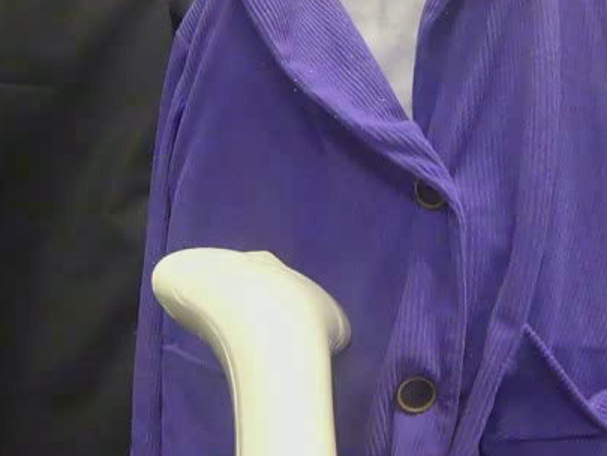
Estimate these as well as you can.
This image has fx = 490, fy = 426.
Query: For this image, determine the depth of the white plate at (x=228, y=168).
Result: I can't find the white plate in this picture.
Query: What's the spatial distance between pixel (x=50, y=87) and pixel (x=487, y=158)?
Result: The distance is about 79.5 cm.
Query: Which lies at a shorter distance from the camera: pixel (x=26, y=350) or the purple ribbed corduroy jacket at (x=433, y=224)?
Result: The purple ribbed corduroy jacket at (x=433, y=224) is closest.
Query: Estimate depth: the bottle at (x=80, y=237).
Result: I can't tell, because I don't see any bottle.
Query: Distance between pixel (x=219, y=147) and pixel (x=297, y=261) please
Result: Approximately 10.3 cm.
